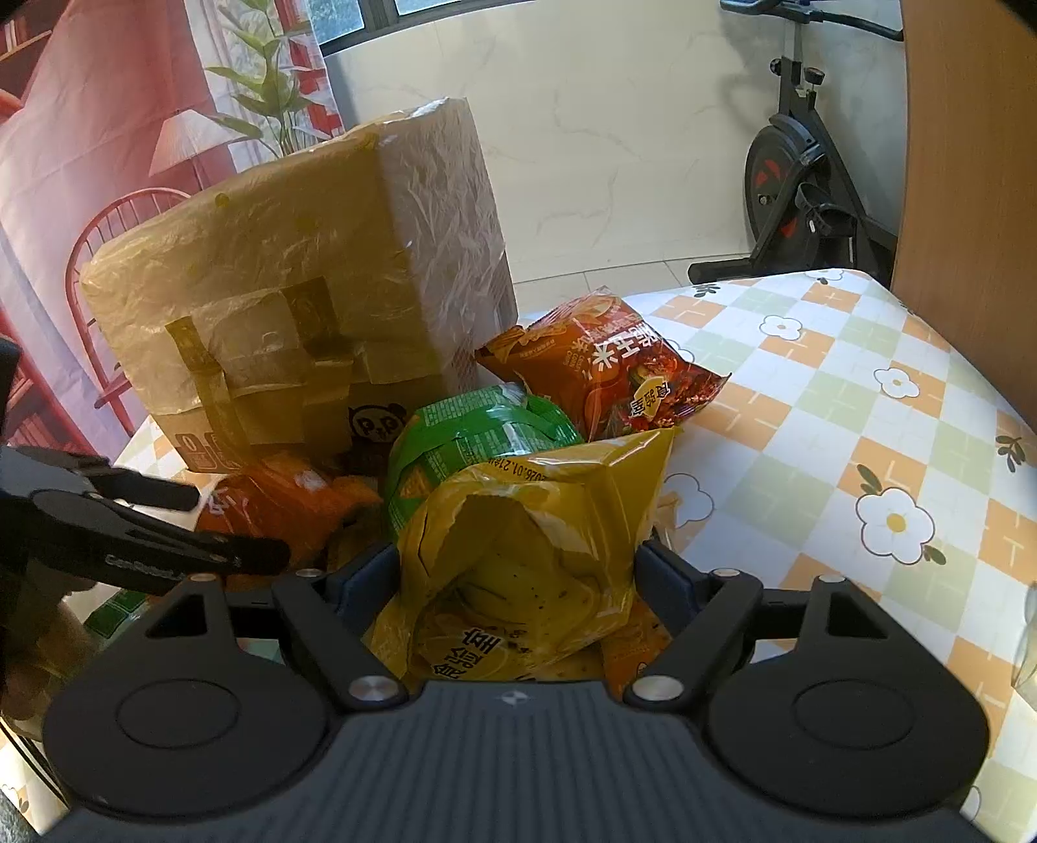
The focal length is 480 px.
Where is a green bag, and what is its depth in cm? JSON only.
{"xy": [452, 434], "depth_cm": 22.1}
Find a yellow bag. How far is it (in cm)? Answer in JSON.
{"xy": [516, 560], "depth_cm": 12.3}
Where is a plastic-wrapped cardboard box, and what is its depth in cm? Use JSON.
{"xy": [322, 294], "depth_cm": 23.0}
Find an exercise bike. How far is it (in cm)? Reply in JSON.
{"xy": [808, 218], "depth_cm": 73.5}
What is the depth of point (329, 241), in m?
0.211
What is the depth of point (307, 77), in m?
0.961
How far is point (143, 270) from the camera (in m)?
0.226
